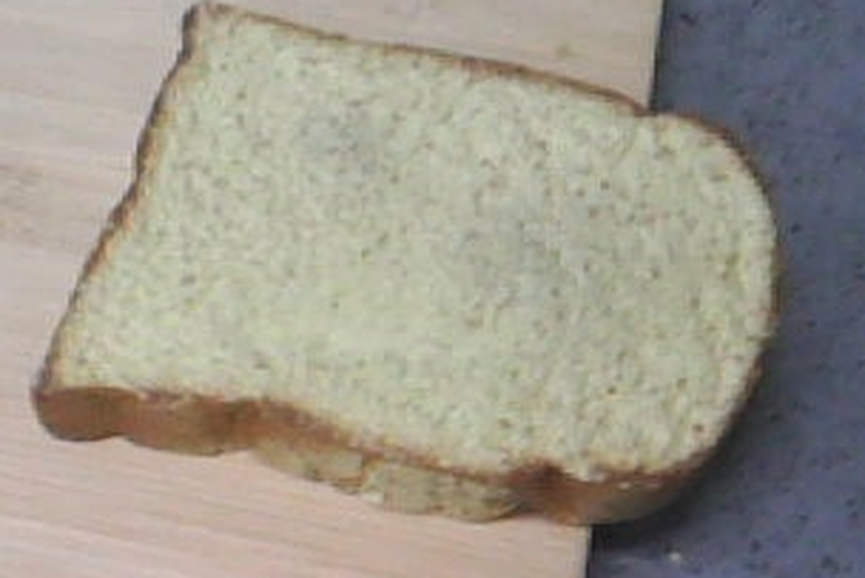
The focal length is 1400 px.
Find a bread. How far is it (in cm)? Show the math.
Location: (439, 280)
Endpoints: (111, 214), (760, 353)
Apparent size = sqrt((760 - 111)**2 + (353 - 214)**2) = 664 px
Actual size ~ 13.9 cm
Depth = focal length * actual size / apparent size = 1400 * 13.9 / 664 = 29.3 cm
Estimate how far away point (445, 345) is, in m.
0.29
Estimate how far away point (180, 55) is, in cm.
32.7
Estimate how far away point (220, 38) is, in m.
0.33
